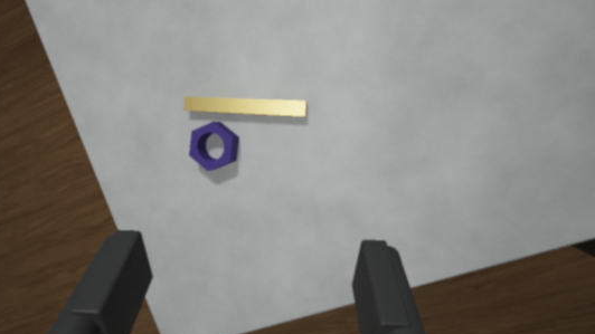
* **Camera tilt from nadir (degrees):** 10 deg
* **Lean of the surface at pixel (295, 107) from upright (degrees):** 90 deg
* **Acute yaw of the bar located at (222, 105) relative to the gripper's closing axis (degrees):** 1 deg
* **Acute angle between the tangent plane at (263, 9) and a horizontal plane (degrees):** 0 deg
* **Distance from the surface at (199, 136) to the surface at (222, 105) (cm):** 3 centimeters
